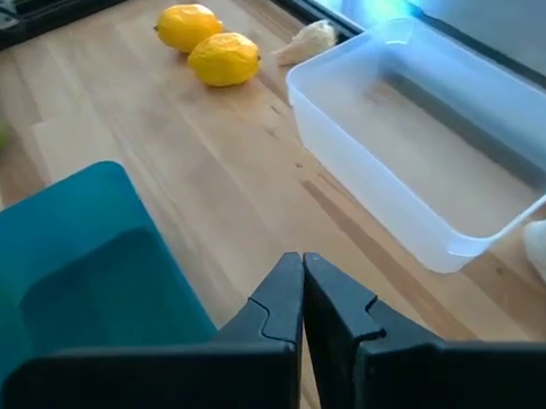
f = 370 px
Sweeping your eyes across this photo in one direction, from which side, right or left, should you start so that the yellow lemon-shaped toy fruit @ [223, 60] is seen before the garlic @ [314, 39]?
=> left
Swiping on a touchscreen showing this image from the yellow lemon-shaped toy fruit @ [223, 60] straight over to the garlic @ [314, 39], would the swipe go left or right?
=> right
